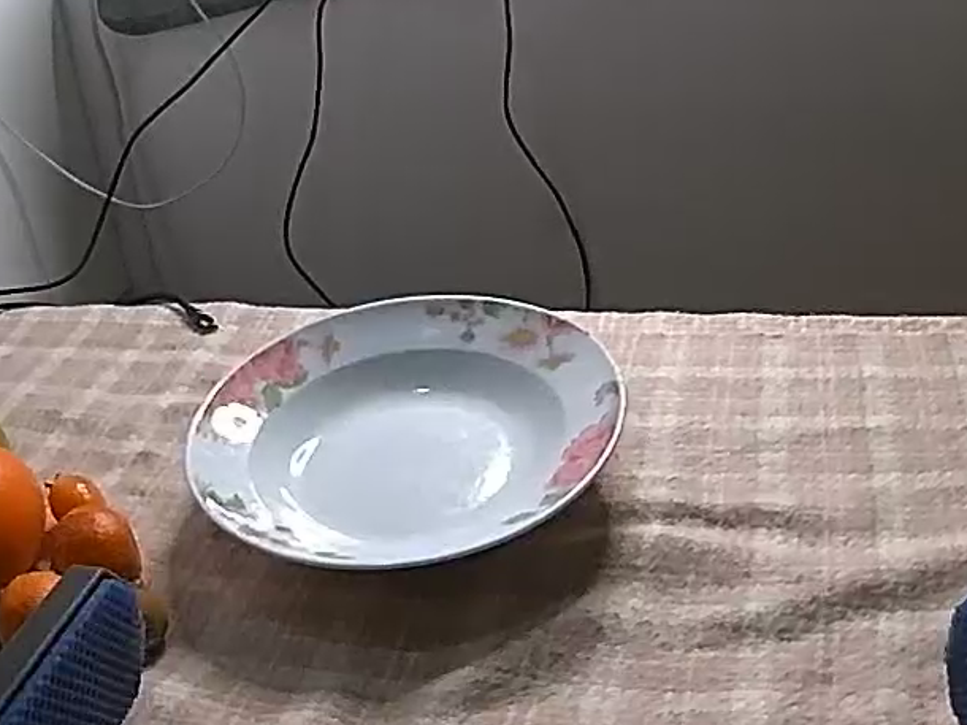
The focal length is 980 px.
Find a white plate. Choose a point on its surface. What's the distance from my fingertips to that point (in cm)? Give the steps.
Where the fingertips would meet: pixel (545, 575), depth ≈ 12.9 cm
White plate: pixel (403, 430), depth ≈ 43.0 cm
Forward = object depth - fingertip depth = 43.0 - 12.9 = 30.1 cm
Right of the fingertips ≈ -6.1 cm
Down from the fingertips ≈ 1.9 cm
Total distance = √(forward² + right² + down²) = √(30.1² + (-6.1)² + 1.9²) = 30.8 cm
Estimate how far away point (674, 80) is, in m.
0.718
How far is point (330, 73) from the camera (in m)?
0.752
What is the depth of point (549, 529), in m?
0.380
